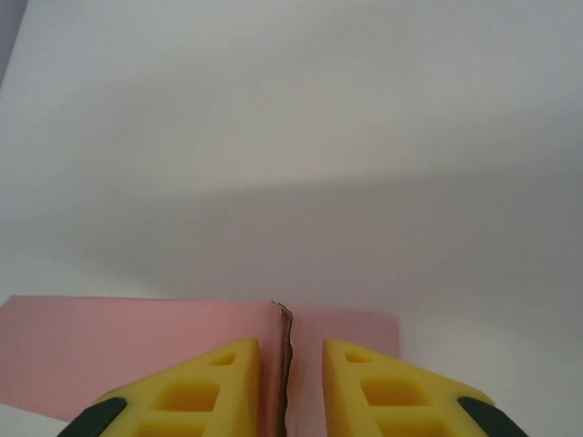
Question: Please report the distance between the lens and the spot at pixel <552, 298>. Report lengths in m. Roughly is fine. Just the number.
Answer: 0.14

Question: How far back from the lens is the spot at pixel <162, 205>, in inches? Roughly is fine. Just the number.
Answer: 11

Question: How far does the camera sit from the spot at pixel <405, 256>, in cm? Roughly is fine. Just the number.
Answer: 17

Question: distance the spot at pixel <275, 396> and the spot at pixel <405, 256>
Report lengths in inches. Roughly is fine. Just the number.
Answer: 4

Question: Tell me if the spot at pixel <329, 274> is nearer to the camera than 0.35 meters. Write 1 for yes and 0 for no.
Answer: 1

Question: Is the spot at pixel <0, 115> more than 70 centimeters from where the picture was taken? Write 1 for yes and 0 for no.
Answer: 0

